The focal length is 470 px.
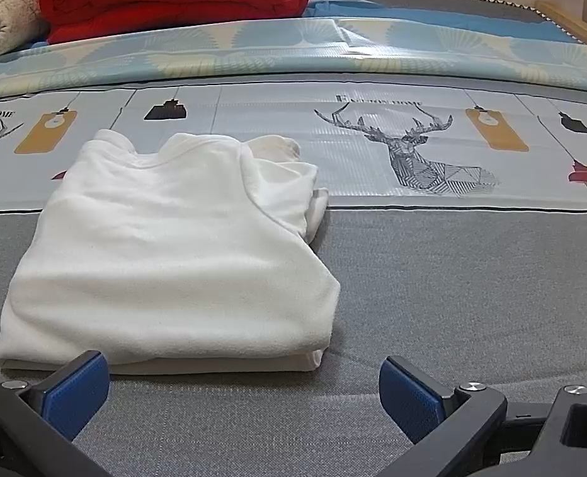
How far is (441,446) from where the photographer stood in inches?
2.86

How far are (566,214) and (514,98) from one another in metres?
0.314

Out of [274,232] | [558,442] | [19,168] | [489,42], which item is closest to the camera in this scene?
[558,442]

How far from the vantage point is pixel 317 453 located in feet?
0.837

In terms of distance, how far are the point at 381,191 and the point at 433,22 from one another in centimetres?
72.7

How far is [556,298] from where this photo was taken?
0.354m

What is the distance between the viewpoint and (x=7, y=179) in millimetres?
479

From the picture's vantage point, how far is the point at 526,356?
310mm

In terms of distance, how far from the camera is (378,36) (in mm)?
855

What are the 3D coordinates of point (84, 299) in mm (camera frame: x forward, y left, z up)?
(295, 140, -41)

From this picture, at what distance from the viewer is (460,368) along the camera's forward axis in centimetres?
30.3

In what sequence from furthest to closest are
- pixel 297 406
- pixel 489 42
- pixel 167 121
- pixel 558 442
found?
1. pixel 489 42
2. pixel 167 121
3. pixel 297 406
4. pixel 558 442

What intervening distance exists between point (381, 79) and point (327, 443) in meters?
0.583

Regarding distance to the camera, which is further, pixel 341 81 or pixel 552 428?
pixel 341 81

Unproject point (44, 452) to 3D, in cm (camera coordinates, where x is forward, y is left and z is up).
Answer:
(6.3, 4.0, -3.5)

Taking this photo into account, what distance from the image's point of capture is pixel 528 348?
316mm

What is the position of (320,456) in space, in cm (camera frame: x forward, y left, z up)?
(25.4, -1.8, -12.6)

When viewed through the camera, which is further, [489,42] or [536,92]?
[489,42]

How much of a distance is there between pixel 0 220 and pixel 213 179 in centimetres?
23.6

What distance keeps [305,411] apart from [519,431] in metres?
0.208

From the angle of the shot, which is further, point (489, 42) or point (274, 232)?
point (489, 42)

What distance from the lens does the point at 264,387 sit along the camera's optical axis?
0.290m

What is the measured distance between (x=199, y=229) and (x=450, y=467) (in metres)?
0.297
